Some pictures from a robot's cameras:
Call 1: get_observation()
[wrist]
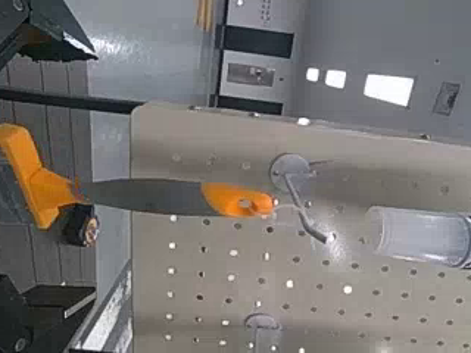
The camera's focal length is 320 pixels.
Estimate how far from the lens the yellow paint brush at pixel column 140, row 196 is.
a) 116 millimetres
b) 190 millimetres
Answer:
b
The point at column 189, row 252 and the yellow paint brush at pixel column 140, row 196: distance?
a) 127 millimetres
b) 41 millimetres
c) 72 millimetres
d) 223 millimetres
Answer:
a
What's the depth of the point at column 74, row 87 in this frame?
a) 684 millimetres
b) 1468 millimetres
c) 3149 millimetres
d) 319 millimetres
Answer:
a
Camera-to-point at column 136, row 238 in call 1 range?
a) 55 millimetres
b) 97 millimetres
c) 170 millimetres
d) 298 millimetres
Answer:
d
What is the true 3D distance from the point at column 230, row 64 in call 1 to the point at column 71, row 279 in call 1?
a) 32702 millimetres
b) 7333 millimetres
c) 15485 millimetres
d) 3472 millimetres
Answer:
d
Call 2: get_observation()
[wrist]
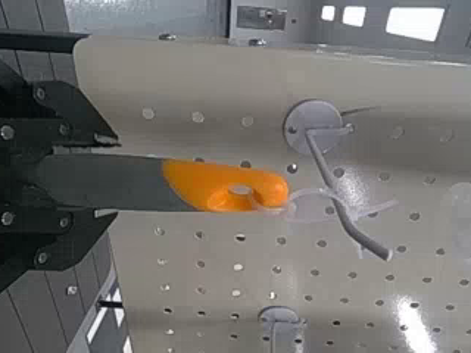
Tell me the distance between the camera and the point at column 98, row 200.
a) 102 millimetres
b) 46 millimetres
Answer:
a
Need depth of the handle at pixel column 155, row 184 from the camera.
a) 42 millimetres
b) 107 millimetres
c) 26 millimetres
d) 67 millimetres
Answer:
b
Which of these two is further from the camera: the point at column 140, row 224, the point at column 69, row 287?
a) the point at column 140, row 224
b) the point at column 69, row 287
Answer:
b
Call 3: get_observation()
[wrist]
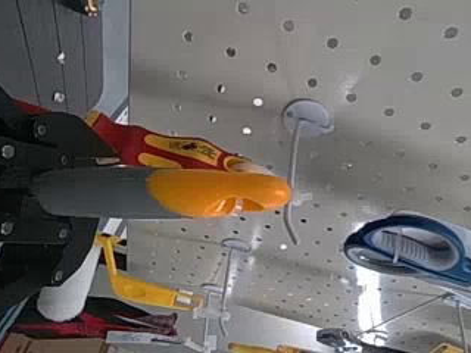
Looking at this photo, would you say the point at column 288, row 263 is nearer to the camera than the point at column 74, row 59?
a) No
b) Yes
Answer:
b
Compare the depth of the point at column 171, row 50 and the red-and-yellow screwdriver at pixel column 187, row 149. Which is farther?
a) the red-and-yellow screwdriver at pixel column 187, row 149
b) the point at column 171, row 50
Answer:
b
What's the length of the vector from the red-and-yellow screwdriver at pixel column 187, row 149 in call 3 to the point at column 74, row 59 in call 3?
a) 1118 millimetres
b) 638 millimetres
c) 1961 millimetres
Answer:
b
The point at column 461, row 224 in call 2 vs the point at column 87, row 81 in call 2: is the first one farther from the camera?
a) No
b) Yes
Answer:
a
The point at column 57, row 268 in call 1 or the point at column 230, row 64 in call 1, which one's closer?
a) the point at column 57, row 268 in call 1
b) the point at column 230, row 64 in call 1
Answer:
a
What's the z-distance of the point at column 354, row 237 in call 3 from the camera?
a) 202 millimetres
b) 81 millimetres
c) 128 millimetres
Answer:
a
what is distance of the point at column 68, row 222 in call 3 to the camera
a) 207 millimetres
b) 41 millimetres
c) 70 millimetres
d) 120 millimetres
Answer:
d
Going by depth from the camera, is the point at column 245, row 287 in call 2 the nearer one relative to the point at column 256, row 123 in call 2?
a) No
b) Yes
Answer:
a
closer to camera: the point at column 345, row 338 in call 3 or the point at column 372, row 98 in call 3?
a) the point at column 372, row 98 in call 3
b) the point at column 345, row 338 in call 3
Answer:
a
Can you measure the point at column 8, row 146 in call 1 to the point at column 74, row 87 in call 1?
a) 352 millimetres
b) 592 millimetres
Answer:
b
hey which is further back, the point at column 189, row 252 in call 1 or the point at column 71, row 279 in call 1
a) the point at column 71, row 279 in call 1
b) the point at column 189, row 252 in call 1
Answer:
a
